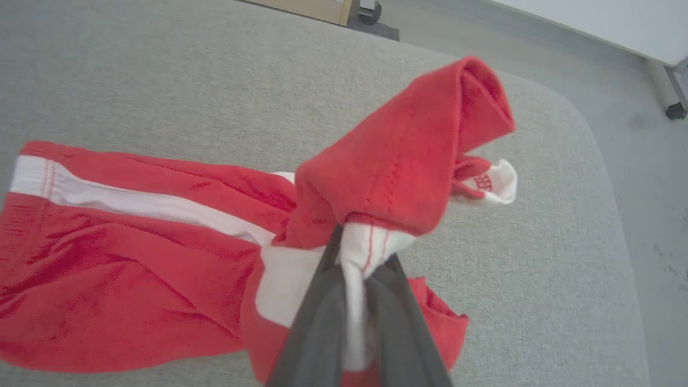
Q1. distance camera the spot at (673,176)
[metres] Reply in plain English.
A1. Roughly 0.847 metres from the viewpoint.

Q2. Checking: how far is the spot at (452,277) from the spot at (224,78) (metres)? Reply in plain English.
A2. They're about 0.249 metres apart.

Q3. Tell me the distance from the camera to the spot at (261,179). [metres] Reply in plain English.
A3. About 0.210 metres.

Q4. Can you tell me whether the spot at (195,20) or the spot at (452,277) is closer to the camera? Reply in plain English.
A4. The spot at (452,277), I think.

